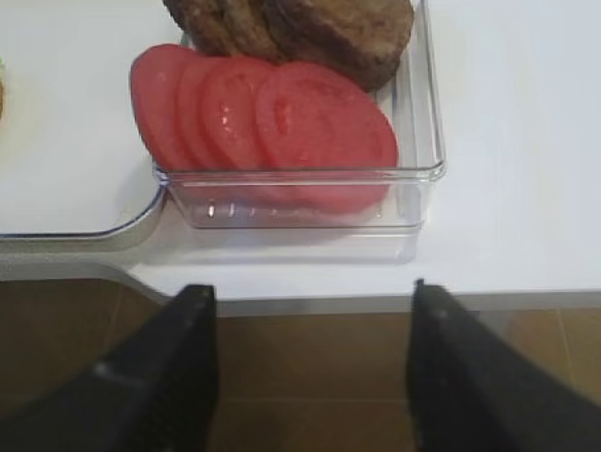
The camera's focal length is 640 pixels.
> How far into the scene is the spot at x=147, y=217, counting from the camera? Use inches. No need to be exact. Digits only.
12
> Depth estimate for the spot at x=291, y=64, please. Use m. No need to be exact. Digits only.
0.33
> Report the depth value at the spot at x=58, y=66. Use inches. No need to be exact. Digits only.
16
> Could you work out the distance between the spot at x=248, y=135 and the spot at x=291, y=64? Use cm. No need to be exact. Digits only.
5
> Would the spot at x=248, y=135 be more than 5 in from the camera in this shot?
Yep
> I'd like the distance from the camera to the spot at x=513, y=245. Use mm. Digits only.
314
